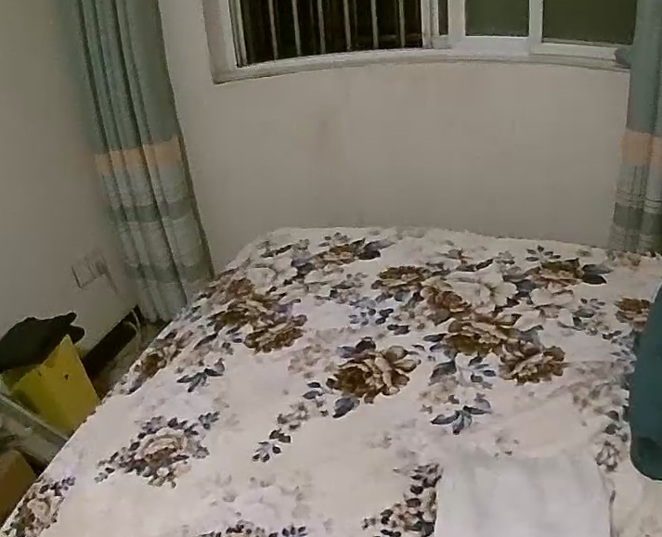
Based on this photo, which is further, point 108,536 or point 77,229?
point 77,229

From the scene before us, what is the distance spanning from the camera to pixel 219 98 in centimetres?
174.4

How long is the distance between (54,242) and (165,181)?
17.45 inches

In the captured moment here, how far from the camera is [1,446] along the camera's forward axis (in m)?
1.310

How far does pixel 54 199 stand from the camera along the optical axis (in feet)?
5.819

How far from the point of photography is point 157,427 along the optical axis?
0.992 metres

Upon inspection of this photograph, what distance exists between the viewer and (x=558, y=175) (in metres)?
1.440

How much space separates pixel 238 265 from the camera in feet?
4.891

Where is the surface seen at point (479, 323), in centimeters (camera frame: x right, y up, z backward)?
(29.2, -10.6, -109.7)

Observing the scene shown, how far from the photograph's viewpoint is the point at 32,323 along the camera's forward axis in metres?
1.607

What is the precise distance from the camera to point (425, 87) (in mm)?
1494

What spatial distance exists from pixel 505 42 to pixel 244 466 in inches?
49.04

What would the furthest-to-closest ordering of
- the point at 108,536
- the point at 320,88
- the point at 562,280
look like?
1. the point at 320,88
2. the point at 562,280
3. the point at 108,536

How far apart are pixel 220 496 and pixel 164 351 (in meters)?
0.469

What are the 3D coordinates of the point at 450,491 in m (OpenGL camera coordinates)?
(0.153, -0.290, -0.693)

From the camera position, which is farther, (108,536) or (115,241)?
(115,241)

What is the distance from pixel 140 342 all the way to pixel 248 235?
61.7 cm

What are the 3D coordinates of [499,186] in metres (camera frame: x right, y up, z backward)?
(0.450, 0.238, -1.528)

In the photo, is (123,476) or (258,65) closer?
(123,476)

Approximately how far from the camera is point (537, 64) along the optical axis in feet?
4.406

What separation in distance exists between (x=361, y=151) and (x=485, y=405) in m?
0.961

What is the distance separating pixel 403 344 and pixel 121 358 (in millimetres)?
1391

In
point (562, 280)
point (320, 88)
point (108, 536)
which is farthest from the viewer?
point (320, 88)
